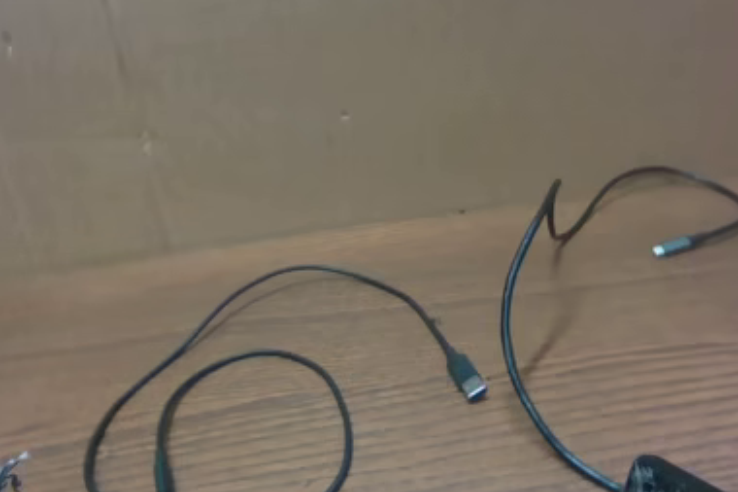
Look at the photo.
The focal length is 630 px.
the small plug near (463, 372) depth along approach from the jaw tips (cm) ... 25
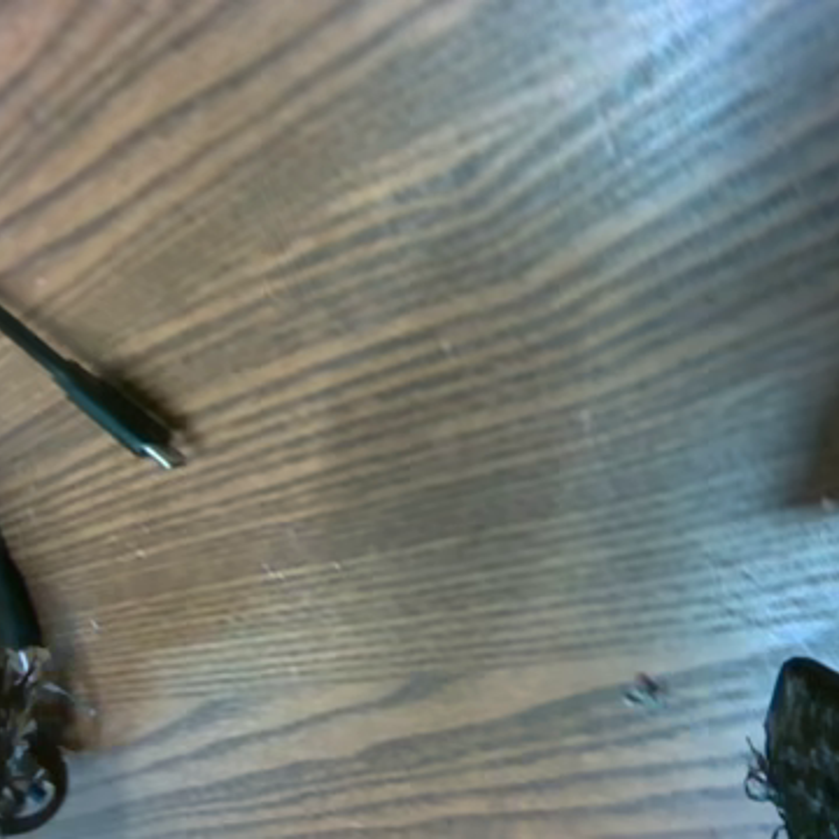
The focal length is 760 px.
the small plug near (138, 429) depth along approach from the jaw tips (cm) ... 8
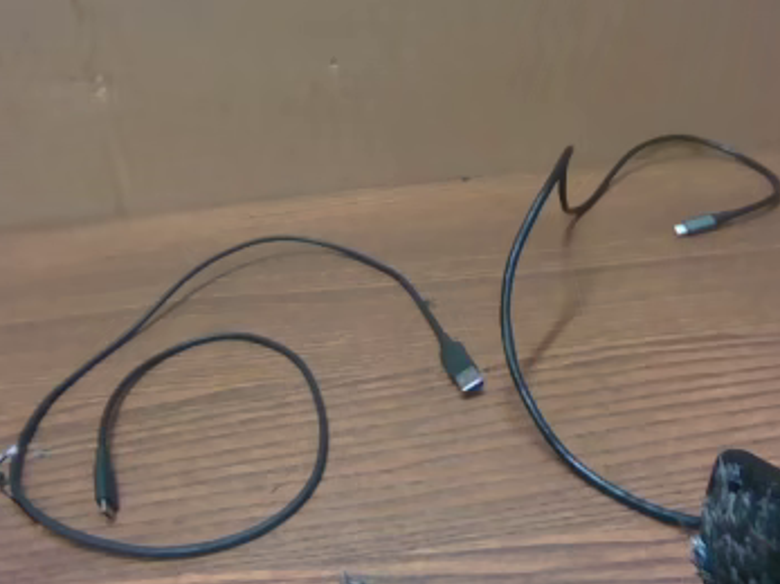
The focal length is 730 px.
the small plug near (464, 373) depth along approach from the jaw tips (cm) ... 25
